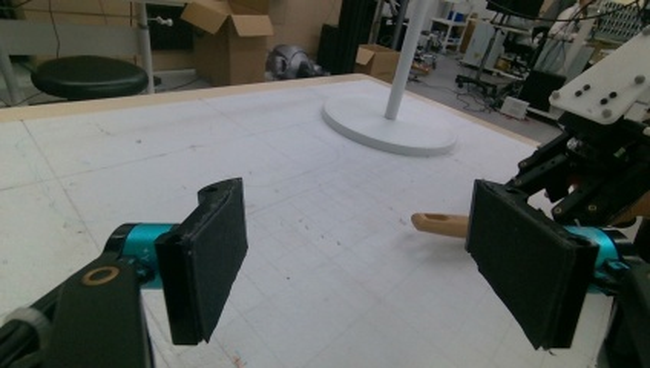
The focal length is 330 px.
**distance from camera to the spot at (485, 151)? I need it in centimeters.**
49.9 centimeters

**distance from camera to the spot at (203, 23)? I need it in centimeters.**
212.2 centimeters

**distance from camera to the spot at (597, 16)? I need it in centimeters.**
304.8 centimeters

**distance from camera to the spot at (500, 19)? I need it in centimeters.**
345.9 centimeters

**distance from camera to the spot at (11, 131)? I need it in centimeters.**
32.8 centimeters

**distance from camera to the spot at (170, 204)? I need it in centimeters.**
27.6 centimeters

